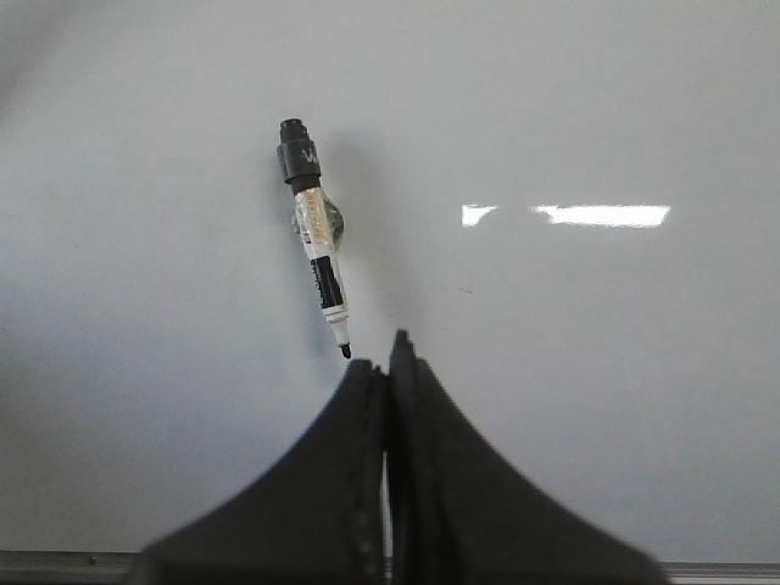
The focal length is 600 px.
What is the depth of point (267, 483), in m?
0.07
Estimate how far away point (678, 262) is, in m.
0.35
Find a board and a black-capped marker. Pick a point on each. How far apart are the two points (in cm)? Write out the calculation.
Board: pixel (586, 367), depth ~ 35.0 cm
Black-capped marker: pixel (317, 251), depth ~ 33.2 cm
Offset in the image plane ~ 16.9 cm
Depth offset = 35.0 - 33.2 = 1.8 cm
Total distance = sqrt(offset in the image plane**2 + depth offset**2) = sqrt(16.9**2 + 1.8**2) = 17.0 cm
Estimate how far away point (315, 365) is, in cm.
35.9
